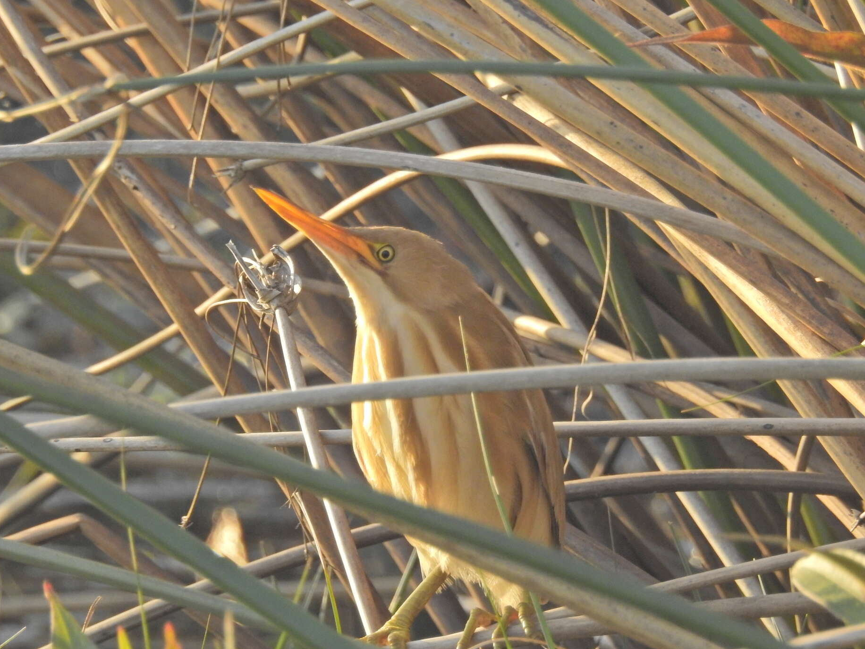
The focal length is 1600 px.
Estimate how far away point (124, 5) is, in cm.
71.3
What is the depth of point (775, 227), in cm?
51.4
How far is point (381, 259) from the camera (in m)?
0.66
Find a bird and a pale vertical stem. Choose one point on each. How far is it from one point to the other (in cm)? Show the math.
Bird: at (440, 431), depth ≈ 65.6 cm
Pale vertical stem: at (321, 464), depth ≈ 59.4 cm
Difference in the image plane ≈ 4.8 cm
Depth difference = 65.6 - 59.4 = 6.2 cm
Straight-line distance = √(difference in the image plane² + depth difference²) = √(4.8² + 6.2²) = 7.8 cm
